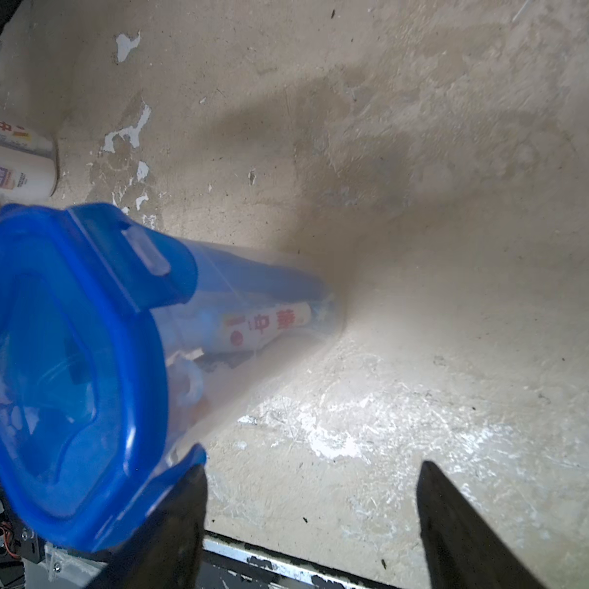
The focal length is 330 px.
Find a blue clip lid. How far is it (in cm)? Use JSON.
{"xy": [91, 307], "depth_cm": 7.6}
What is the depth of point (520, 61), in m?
0.160
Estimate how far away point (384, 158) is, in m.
0.190
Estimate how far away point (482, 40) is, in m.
0.165
